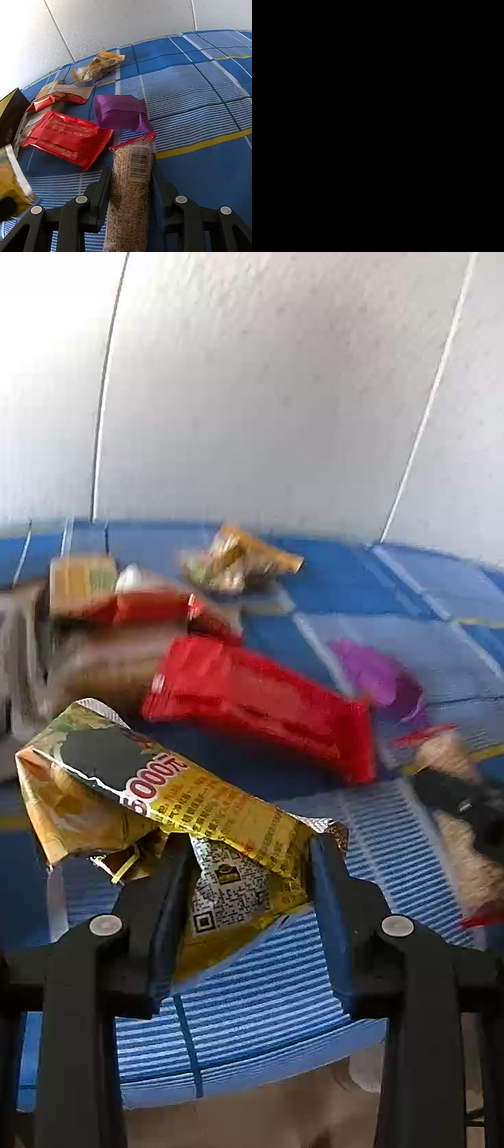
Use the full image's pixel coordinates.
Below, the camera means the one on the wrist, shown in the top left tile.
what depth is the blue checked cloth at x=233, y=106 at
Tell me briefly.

Roughly 14.9 centimeters.

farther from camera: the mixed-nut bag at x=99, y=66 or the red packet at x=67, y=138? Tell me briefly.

The mixed-nut bag.

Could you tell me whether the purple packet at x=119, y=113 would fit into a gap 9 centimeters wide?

Yes

